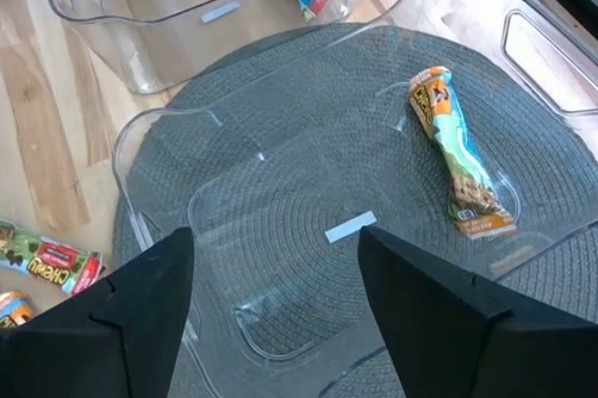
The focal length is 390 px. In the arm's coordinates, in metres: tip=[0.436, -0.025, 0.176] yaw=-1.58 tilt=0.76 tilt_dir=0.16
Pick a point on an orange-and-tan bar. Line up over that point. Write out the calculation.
Orange-and-tan bar: pixel (459, 161)
Where the gripper would land: (303, 304)
Offset right in the picture ≈ 0.113 m
Offset up in the picture ≈ 0.093 m
Picture right, in the arm's axes = (cos(yaw), sin(yaw)) = (cos(-1.58), sin(-1.58)) = (-0.009, -1.000)
Picture up, in the arm's axes = (-sin(yaw), cos(yaw)) = (1.000, -0.009)
Move = offset right × picture right + offset up × picture up = 0.113 × (-0.009, -1.000) + 0.093 × (1.000, -0.009) = (0.092, -0.114) m
New position = tip + move = (0.436, -0.025) + (0.092, -0.114) = (0.528, -0.139) m
Distance to move = √(0.092² + (-0.114)²) = 0.146 m
Already lined up (within 0.02 m)? 0.146 ≥ 0.02, so no
